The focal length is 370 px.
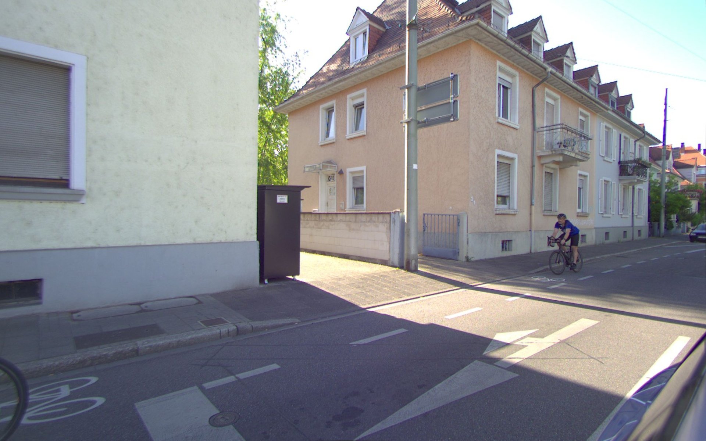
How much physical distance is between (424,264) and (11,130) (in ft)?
29.8

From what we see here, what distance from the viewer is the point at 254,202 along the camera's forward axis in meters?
7.20

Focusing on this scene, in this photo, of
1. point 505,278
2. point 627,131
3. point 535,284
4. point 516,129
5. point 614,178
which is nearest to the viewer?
point 535,284

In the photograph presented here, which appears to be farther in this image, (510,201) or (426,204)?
(510,201)

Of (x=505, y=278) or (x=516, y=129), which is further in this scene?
(x=516, y=129)

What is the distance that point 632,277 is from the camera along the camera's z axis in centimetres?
946

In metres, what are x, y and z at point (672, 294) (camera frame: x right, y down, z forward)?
(6.53, 1.51, 7.34)

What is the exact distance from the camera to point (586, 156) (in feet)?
53.4

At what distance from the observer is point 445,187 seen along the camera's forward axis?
12.9 metres

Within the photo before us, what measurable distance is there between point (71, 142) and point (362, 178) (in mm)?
12065

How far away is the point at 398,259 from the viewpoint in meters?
9.90

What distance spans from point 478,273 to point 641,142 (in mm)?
25066

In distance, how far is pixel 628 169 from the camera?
77.7 ft

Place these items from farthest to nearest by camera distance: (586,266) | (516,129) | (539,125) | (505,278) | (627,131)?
(627,131)
(539,125)
(516,129)
(586,266)
(505,278)

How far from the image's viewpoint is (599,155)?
2041cm

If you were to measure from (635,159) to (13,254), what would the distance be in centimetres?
2899

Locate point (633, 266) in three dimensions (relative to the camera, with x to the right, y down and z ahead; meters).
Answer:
(9.25, 1.56, 11.82)

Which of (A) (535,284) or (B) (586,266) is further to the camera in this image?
(B) (586,266)

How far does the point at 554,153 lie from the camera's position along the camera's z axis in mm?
15364

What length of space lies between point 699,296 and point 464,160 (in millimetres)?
6759

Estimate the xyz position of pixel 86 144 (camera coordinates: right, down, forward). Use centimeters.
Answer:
(-390, -104, 544)

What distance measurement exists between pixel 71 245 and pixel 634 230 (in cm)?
3099

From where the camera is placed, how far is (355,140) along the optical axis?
16.5 meters
